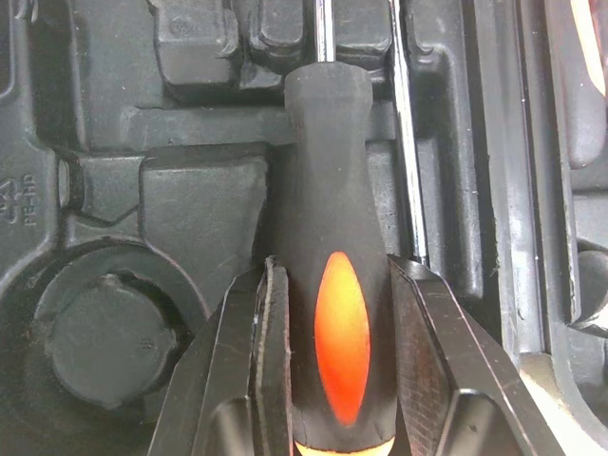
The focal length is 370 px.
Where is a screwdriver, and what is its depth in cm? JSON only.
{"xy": [330, 249], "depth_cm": 8.2}
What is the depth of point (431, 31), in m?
0.103
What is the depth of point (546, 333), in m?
0.096
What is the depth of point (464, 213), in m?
0.099
